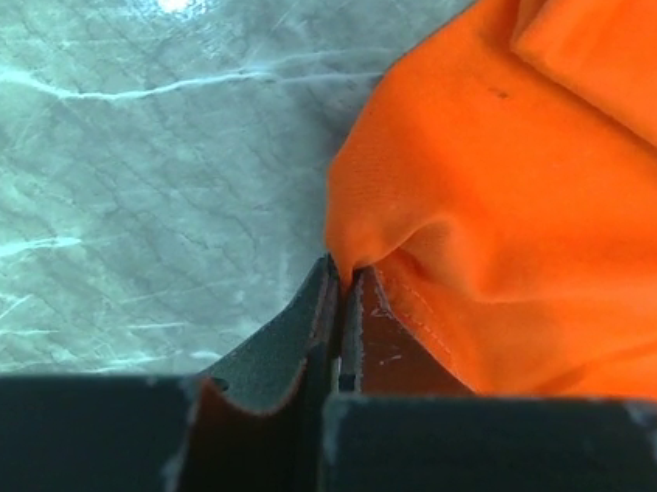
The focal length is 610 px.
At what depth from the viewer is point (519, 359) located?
0.169 metres

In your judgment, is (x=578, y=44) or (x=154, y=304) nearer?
(x=578, y=44)

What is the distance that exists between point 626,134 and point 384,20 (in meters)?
0.065

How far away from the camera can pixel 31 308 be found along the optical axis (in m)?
0.170

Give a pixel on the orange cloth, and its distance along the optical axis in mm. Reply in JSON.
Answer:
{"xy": [625, 137], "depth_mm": 141}

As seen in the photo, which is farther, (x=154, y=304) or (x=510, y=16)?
(x=154, y=304)

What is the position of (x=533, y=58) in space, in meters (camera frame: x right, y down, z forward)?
(0.044, -0.040, 0.126)

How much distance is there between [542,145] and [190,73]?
83 millimetres

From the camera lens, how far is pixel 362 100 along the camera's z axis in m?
0.140

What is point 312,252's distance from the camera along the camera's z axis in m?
0.162

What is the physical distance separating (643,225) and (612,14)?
0.056 m

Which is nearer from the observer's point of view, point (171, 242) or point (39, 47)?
point (39, 47)

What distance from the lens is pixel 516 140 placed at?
5.50 inches

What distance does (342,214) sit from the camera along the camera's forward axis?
14.0cm

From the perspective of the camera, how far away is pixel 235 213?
0.155m

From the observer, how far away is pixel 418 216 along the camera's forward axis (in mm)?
138

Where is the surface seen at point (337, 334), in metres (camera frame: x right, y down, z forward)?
(0.002, 0.015, 0.105)
